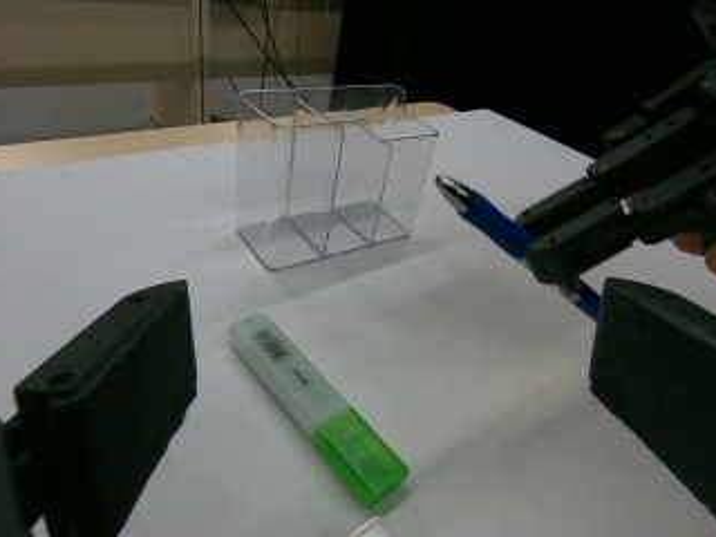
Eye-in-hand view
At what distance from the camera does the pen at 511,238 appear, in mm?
roughly 195 mm
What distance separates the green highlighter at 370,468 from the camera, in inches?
roughly 8 in
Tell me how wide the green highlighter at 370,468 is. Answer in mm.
roughly 24 mm
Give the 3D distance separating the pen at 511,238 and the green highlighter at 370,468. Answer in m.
roughly 0.11 m
